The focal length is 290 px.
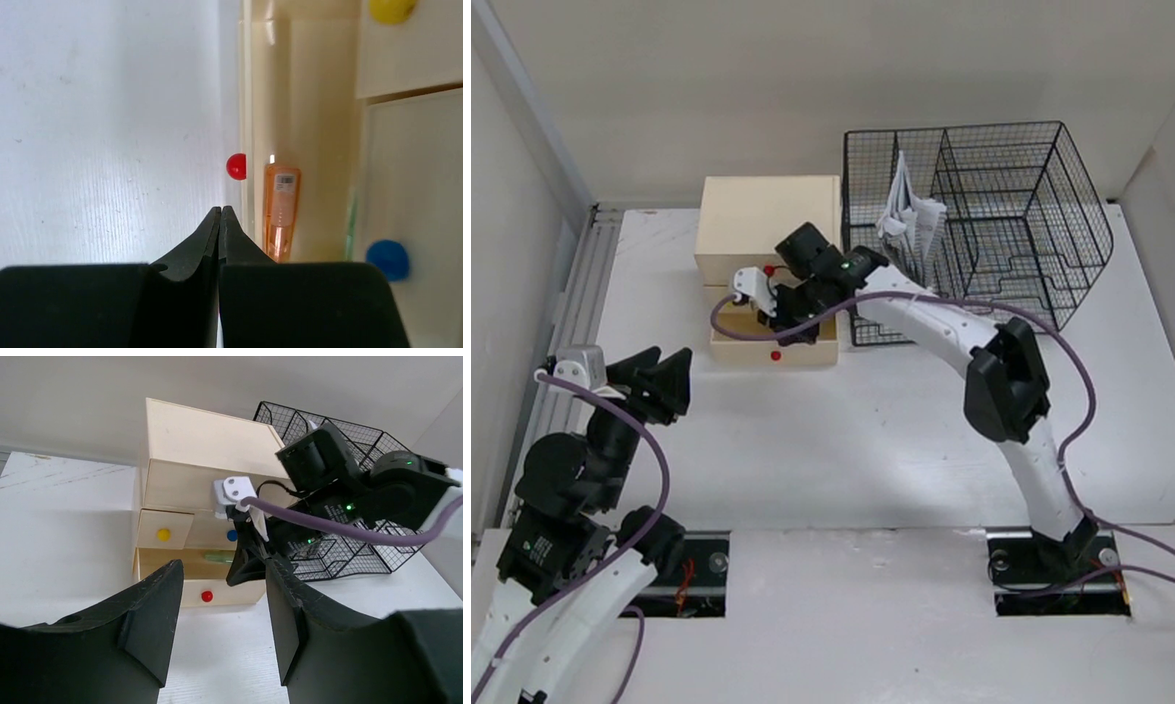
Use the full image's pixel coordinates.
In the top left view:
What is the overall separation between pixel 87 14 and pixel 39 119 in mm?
93

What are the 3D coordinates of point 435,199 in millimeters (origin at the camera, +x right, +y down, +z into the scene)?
(74, 9, 103)

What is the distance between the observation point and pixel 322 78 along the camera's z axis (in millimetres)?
230

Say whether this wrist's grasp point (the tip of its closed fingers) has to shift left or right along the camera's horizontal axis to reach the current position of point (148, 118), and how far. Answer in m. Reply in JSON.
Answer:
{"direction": "left", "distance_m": 0.064}

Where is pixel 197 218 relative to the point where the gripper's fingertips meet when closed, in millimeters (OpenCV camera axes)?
(-25, 18, 101)

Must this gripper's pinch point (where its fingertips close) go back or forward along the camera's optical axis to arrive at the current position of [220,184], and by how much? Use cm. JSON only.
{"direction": "forward", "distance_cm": 9.6}

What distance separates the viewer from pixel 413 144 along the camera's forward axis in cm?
11.4

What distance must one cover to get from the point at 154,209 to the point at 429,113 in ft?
0.681

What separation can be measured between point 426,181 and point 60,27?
265 millimetres

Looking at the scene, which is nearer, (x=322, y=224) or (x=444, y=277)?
(x=444, y=277)

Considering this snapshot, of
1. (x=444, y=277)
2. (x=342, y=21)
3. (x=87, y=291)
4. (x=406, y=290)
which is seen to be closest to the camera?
(x=87, y=291)

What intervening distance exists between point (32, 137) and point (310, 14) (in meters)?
0.246

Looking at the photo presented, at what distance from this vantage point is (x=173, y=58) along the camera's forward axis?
226mm

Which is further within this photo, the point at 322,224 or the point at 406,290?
the point at 322,224

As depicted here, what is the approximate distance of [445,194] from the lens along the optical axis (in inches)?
3.85

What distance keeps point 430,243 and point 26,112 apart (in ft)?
0.932

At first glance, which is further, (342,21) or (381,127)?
(342,21)

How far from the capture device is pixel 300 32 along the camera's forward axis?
0.734 feet

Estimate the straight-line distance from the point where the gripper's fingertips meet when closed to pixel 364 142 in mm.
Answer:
86

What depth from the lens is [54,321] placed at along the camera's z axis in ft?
0.099

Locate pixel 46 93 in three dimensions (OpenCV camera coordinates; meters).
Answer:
(-0.151, -0.067, 0.229)

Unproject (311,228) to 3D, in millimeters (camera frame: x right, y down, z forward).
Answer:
(69, 46, 251)

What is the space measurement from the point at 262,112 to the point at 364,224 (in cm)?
12.0

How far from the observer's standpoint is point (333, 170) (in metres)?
0.241

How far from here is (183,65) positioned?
227mm

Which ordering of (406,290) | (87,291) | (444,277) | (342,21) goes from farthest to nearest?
(342,21) > (406,290) > (444,277) > (87,291)

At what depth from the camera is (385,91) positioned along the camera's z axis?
127mm
